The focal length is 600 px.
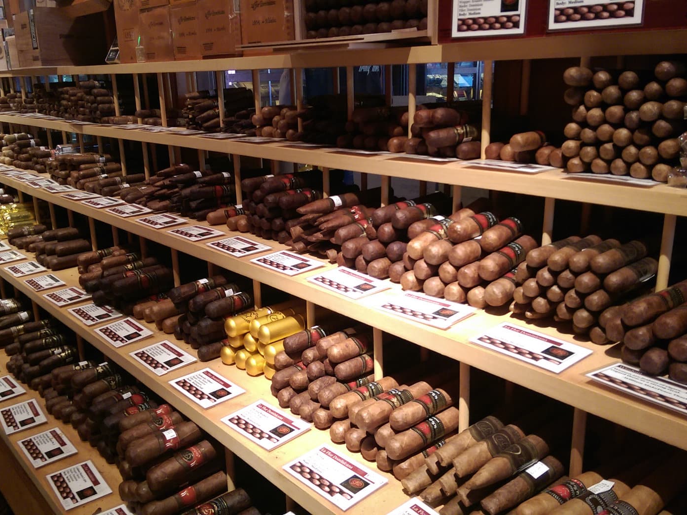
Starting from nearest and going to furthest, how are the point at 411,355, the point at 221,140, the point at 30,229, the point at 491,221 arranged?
the point at 491,221
the point at 411,355
the point at 221,140
the point at 30,229

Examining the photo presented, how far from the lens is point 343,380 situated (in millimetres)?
2180

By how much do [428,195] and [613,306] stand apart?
101 centimetres

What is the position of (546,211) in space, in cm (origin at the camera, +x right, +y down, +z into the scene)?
(60, -13, 179)

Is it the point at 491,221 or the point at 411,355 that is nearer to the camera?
the point at 491,221

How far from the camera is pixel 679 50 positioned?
4.72ft

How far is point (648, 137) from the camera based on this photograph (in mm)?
1530

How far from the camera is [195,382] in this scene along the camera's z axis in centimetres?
253

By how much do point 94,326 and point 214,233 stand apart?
0.88 m

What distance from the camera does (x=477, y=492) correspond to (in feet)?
5.24

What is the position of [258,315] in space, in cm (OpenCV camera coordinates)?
(-37, 25, 265)

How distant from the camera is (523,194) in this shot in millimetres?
2243

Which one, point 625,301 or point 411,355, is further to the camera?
point 411,355

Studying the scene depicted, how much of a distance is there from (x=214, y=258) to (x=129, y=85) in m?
2.23

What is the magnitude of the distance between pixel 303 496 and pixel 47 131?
182 inches

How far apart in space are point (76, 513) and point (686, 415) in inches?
89.7

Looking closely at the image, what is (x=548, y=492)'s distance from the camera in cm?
152

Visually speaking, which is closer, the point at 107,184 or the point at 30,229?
the point at 107,184

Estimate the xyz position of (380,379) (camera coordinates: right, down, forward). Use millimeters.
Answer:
(133, 438, 2172)

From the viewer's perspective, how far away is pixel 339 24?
237cm

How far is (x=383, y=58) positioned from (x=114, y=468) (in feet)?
6.99

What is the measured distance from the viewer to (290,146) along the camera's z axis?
254 centimetres

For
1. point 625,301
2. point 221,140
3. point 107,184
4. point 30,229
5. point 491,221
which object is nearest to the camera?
point 625,301
